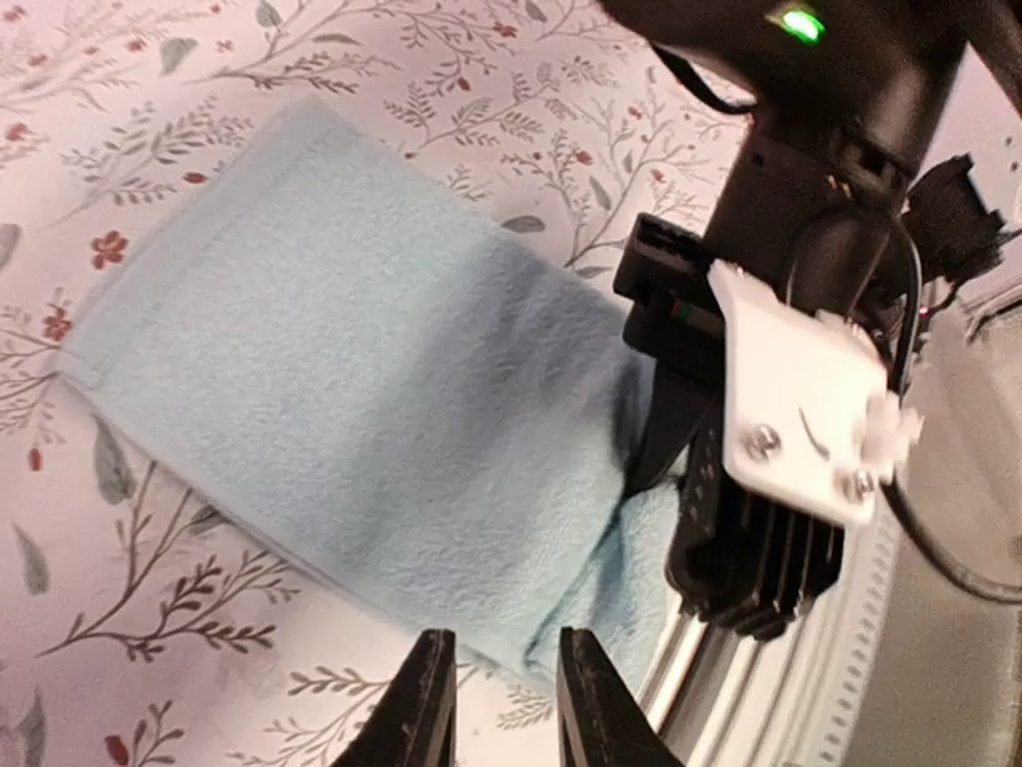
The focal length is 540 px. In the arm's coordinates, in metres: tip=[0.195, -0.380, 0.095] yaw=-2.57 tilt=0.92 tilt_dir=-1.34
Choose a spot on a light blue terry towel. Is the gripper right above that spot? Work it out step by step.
Light blue terry towel: pixel (406, 400)
Where the gripper would land: (402, 623)
Error right in the picture ≈ -0.002 m
Error up in the picture ≈ 0.081 m
Picture right, in the arm's axes = (cos(yaw), sin(yaw)) = (cos(-2.57), sin(-2.57)) = (-0.841, -0.541)
Picture up, in the arm's axes = (-sin(yaw), cos(yaw)) = (0.541, -0.841)
Move = error right × picture right + error up × picture up = -0.002 × (-0.841, -0.541) + 0.081 × (0.541, -0.841) = (0.046, -0.067) m
New position = tip + move = (0.195, -0.380) + (0.046, -0.067) = (0.241, -0.447) m
Distance to move = √(0.046² + (-0.067)²) = 0.081 m
Lined up (within 0.02 m)? 0.081 ≥ 0.02, so no
